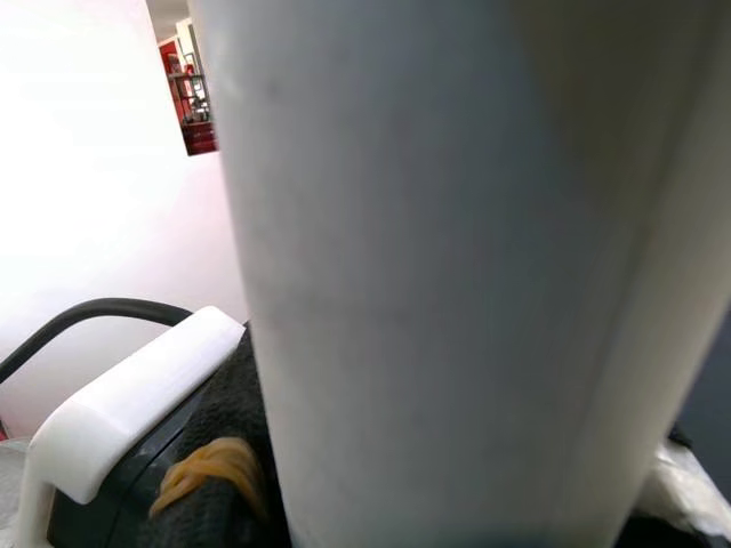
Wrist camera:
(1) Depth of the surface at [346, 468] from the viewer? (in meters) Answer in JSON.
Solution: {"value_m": 0.062}
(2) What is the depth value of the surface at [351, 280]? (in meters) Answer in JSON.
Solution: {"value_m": 0.052}
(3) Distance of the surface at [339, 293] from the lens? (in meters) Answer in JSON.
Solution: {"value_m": 0.053}
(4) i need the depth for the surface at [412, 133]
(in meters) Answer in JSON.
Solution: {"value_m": 0.046}
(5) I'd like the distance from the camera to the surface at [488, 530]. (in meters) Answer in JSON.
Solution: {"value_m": 0.064}
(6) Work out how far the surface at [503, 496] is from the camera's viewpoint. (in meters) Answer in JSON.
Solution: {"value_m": 0.062}
